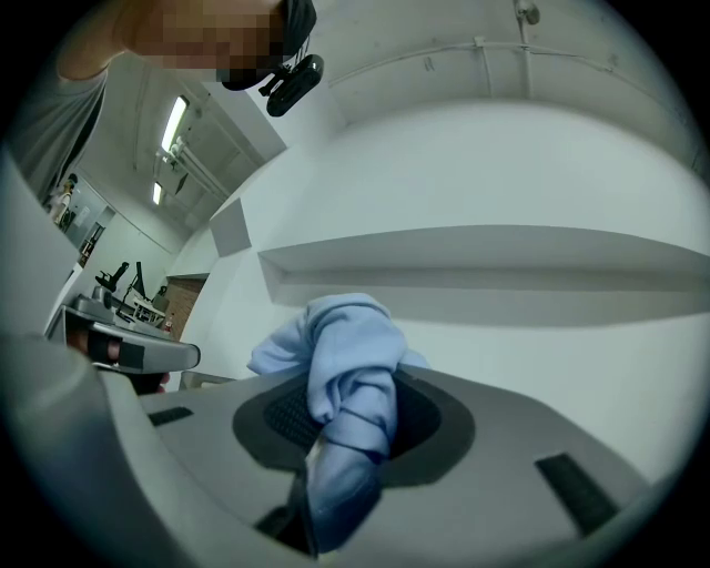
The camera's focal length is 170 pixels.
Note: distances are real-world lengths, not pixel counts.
Measure how far the spot at (341,267) and the spot at (401,323) are from each other.
27 centimeters
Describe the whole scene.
A grey device with dark pads grips a twisted light blue cloth in front of a white wall with a recessed ledge. At the upper left is part of a person with a pixelated face, and another grey device is on the left. Behind them, the room has a white ceiling with pipes and lit lights, and some cluttered equipment.
Can you estimate how far the light blue garment at pixel (346,382) is from the spot at (389,204)?
42 centimeters
ok so the spot at (310,239) and the light blue garment at pixel (346,382), which one is further away from the camera in this shot
the spot at (310,239)
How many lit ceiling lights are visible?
Two lit lights.
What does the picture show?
A fisheye view from a grey gripper holding a bunched-up piece of light blue fabric in a white room.
